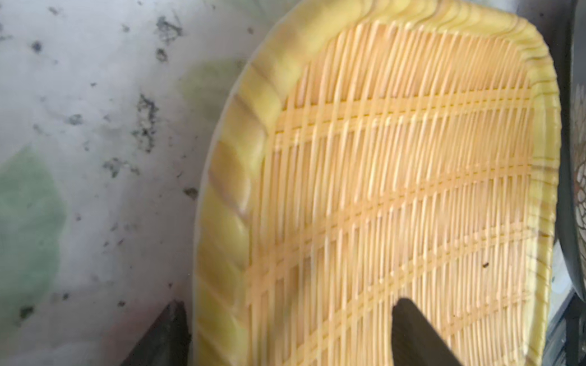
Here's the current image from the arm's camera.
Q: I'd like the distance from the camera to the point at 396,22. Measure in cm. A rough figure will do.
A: It's 11 centimeters away.
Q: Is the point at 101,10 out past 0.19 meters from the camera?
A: no
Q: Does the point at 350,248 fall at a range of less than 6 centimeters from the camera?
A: no
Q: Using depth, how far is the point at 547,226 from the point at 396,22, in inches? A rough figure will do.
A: ~6 inches
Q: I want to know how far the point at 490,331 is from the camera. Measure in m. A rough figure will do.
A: Its depth is about 0.19 meters.
